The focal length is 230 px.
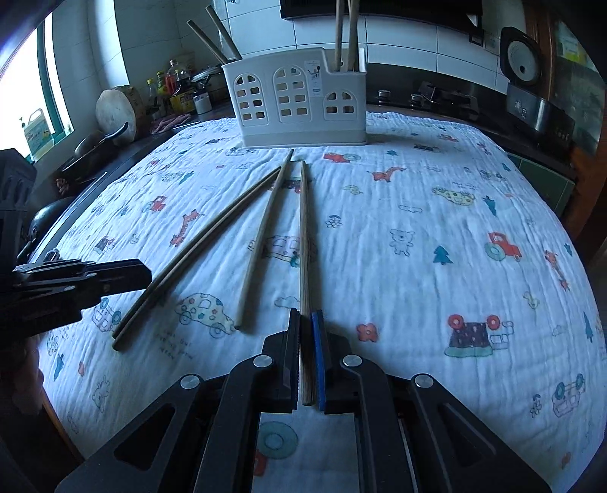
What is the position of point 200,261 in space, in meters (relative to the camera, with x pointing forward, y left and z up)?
(0.173, 0.080, -0.002)

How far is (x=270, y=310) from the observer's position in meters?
0.14

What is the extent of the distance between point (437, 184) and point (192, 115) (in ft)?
3.13

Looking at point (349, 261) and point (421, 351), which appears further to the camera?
point (349, 261)

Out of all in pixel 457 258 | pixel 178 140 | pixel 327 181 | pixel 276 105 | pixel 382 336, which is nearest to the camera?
pixel 382 336

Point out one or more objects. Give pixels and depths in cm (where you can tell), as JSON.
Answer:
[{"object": "round wooden block", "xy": [115, 110]}, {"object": "single chopstick", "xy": [304, 242], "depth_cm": 16.6}, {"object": "bright window", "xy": [26, 106]}]

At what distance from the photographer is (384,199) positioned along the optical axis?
0.649ft

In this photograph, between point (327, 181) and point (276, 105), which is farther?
point (276, 105)

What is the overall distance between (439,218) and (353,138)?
176 millimetres

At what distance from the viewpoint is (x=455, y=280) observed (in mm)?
135

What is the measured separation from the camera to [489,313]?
0.372 ft

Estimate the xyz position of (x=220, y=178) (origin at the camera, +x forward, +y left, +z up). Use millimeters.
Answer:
(262, 101, 97)

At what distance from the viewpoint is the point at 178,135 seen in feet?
1.67

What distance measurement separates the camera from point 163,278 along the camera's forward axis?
16.1 centimetres

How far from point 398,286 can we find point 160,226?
0.759 ft

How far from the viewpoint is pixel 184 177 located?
287mm

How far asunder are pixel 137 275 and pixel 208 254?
0.199 ft

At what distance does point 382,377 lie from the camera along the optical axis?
0.07 metres
